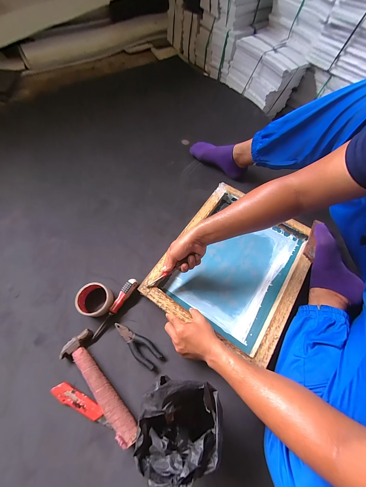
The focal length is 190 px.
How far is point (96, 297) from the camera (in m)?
0.510
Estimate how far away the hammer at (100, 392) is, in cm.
45.6
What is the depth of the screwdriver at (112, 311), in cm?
53.4
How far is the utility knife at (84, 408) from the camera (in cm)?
44.2
